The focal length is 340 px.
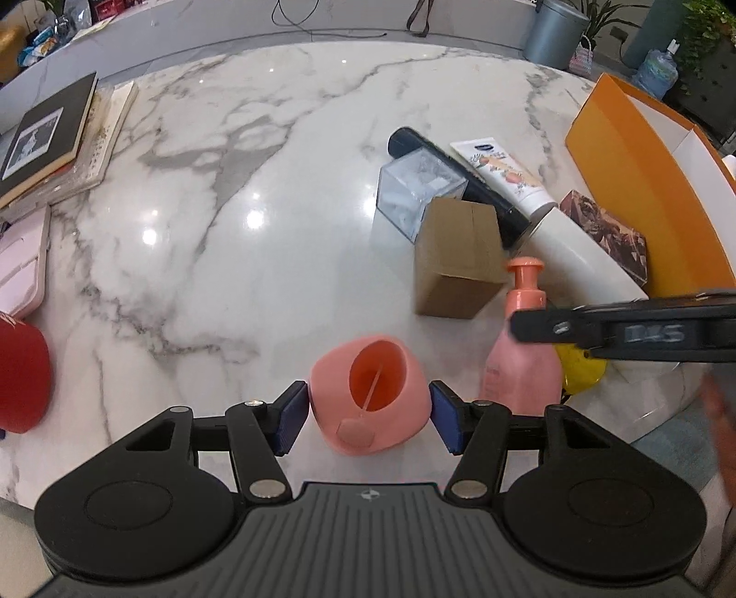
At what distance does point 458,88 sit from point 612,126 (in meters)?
0.200

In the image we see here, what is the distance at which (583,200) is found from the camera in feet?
0.790

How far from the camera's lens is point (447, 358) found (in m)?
0.224

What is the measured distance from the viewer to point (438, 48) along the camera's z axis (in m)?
0.414

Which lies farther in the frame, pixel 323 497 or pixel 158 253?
pixel 158 253

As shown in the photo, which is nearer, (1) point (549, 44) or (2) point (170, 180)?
(2) point (170, 180)

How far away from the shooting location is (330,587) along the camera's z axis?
3.7 cm

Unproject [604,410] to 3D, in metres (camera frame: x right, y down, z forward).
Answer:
(0.183, 0.081, 0.215)

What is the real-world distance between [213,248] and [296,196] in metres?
0.079

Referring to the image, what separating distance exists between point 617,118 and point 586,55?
5.865 feet

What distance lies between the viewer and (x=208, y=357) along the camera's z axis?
20.9 cm

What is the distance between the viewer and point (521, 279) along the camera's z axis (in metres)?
0.186

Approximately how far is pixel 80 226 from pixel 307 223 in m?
0.237

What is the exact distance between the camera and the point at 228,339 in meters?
0.215

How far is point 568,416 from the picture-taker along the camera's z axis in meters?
0.084

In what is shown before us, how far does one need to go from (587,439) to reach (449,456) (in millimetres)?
138

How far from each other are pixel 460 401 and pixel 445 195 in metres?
0.157

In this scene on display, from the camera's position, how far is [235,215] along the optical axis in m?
0.255

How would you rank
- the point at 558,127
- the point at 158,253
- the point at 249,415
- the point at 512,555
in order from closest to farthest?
the point at 512,555
the point at 249,415
the point at 158,253
the point at 558,127

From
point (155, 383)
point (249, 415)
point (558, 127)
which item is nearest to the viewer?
point (249, 415)

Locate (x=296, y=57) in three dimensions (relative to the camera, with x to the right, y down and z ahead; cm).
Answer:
(-10.0, -33.7, 36.9)

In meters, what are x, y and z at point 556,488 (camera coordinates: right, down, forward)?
(0.037, 0.036, 0.054)
